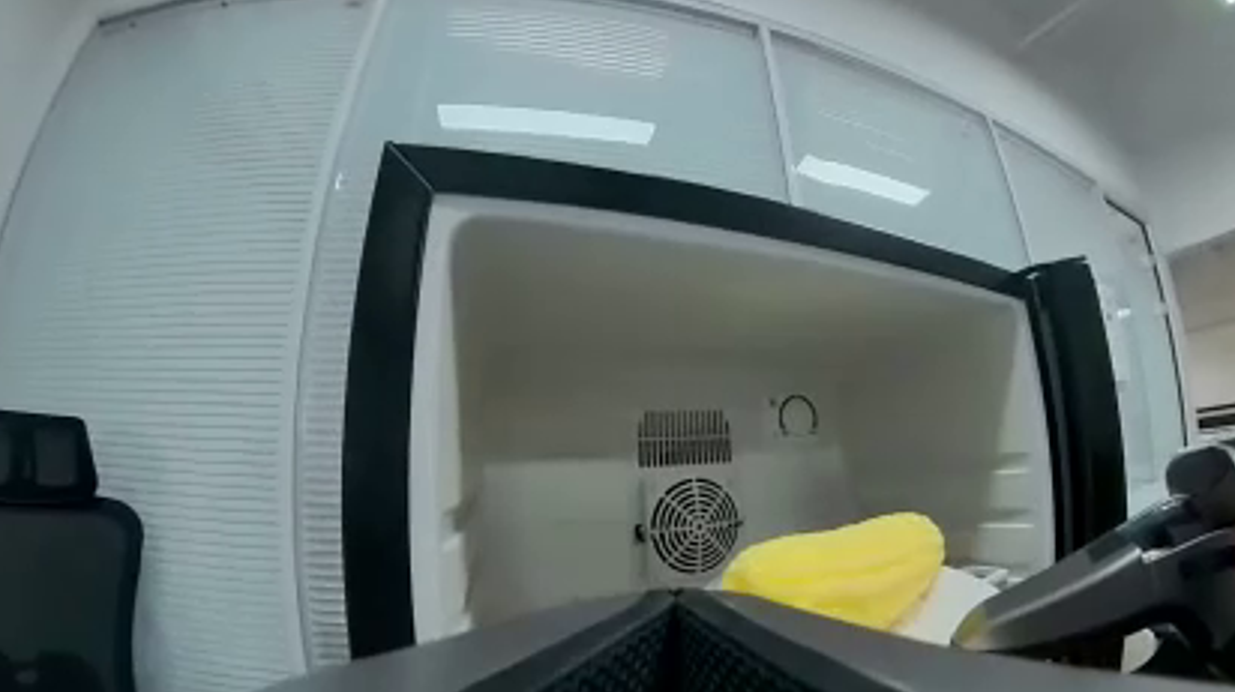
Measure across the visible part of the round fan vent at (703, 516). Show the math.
Real size ≈ 7.5 cm
Endpoints: (661, 559), (727, 493)
Size in pixels = sqrt((727 - 661)^2 + (559 - 493)^2) = 93 px
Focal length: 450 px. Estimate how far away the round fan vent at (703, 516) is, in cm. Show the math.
Distance from the camera = focal length * real size / size in pixels = 450 * 7.5 / 93 = 36.3 cm
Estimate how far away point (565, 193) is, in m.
0.155
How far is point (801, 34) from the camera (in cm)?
121.1
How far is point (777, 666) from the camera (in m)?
0.072
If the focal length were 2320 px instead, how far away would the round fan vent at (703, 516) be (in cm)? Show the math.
Distance from the camera = focal length * real size / size in pixels = 2320 * 7.5 / 93 = 187.1 cm
